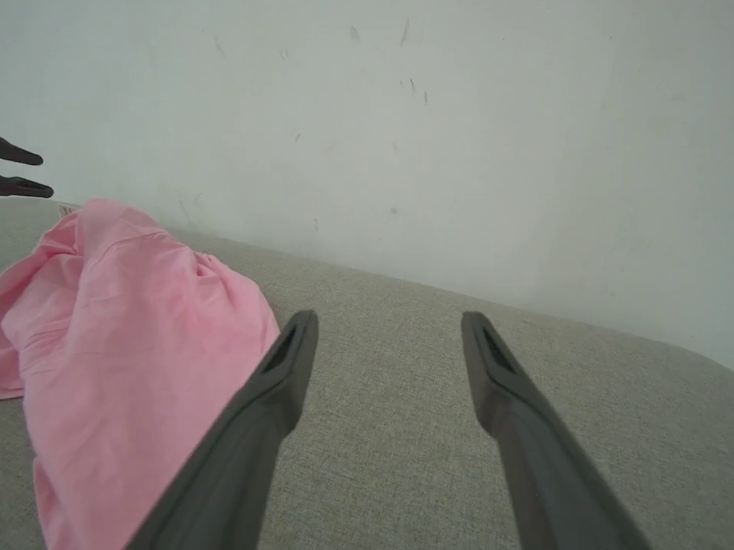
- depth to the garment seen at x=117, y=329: 9.9 in
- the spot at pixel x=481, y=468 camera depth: 9.0 in
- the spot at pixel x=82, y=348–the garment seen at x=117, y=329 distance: 1.0 in
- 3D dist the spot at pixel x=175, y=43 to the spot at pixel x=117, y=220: 13.8 in
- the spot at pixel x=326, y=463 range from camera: 8.9 in
